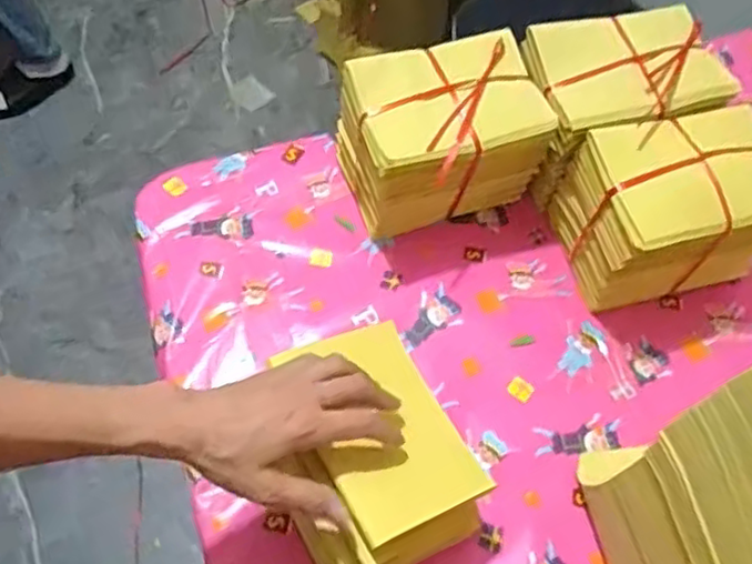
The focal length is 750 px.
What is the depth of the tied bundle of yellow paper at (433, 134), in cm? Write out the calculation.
Opposite edges: (339, 162), (547, 101)
Physical size ~ 20.7 cm
Size in pixels = sqrt((547 - 339)**2 + (162 - 101)**2) = 217 px
Depth = focal length * physical size / size in pixels = 750 * 20.7 / 217 = 71.5 cm
